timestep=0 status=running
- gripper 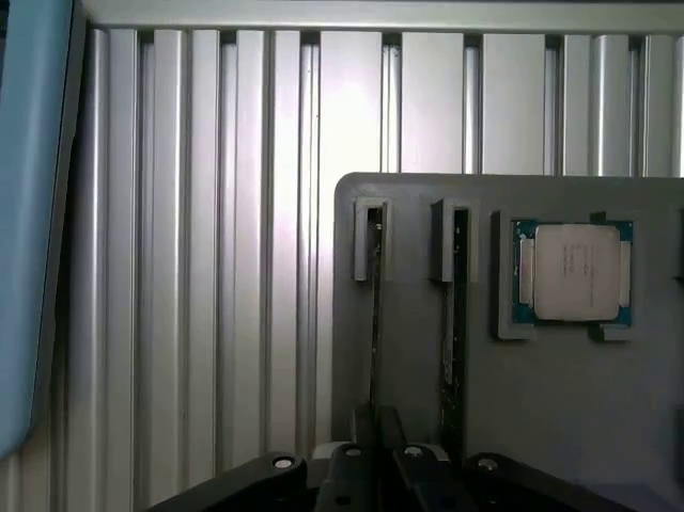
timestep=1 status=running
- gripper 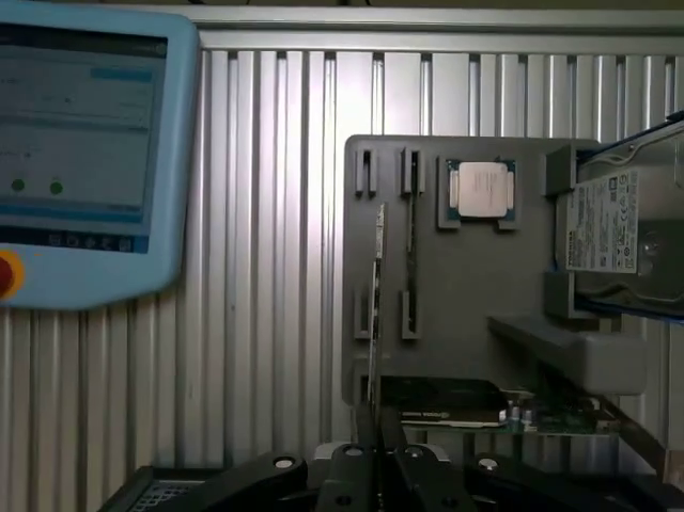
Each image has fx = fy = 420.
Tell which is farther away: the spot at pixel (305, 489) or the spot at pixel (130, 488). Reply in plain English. That would be the spot at pixel (130, 488).
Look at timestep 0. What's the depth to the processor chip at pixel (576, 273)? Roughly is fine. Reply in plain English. Estimated at 18 cm.
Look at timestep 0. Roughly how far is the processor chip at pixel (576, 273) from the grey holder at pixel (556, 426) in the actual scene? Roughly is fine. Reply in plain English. Roughly 7 cm in a straight line.
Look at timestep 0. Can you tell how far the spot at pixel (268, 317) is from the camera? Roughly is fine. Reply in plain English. Roughly 21 cm.
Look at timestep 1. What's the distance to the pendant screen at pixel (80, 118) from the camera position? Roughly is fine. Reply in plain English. Roughly 31 cm from the viewpoint.
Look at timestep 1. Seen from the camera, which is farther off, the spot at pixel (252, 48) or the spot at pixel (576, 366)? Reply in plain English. Looks like the spot at pixel (252, 48).
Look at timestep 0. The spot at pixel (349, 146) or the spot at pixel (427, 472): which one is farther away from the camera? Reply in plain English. The spot at pixel (349, 146).
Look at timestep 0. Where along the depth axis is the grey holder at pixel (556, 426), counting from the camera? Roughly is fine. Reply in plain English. The depth is 20 cm.
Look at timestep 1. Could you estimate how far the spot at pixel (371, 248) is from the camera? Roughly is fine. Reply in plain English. 34 cm from the camera.
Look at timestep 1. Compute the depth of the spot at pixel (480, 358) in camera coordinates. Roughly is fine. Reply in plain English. 34 cm from the camera.
